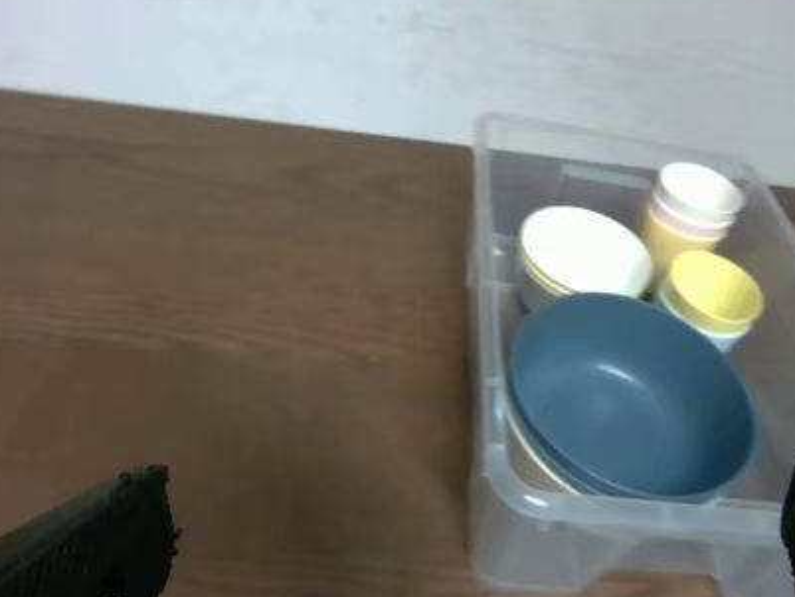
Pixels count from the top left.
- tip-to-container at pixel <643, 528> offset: Right: 8.6 cm, then down: 17.5 cm, then forward: 14.9 cm
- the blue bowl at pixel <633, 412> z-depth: 47.6 cm
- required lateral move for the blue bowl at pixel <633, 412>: Right
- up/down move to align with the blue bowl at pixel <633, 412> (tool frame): Down: 23.4 cm
